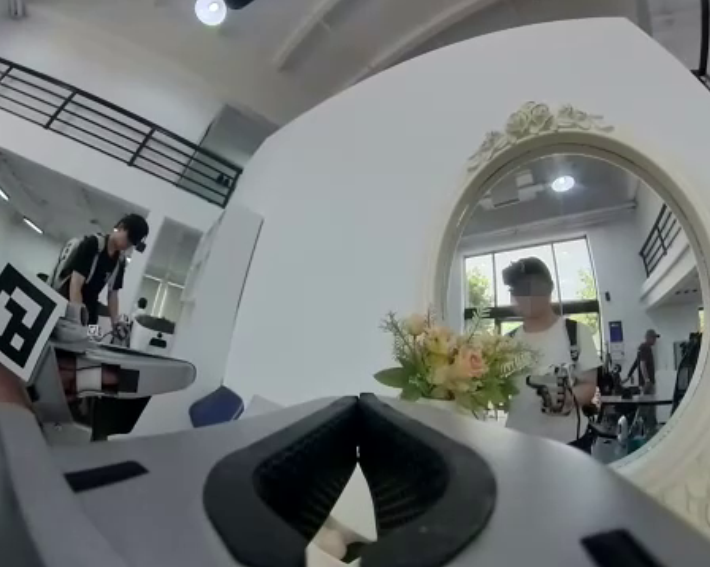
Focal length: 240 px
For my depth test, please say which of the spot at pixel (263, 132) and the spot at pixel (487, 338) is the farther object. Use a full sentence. When the spot at pixel (263, 132) and the spot at pixel (487, 338) are compared by camera distance, the farther is the spot at pixel (263, 132).
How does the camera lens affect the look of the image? The wide-angle lens makes straight lines look curved and tilted.
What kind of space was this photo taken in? It is a bright, high-ceilinged indoor room with white walls and a railed upper level.
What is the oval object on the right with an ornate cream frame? A mirror
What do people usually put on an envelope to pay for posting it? A postage stamp
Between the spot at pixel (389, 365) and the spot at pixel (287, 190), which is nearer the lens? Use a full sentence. Comparing the spot at pixel (287, 190) and the spot at pixel (389, 365), the smaller distance from the camera belongs to the spot at pixel (389, 365).
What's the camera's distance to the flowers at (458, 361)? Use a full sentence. From the viewpoint of this photo, the flowers at (458, 361) are 0.26 meters away.
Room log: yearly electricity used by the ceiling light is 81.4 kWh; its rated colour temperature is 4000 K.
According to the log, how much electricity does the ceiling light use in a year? 81.4 kWh
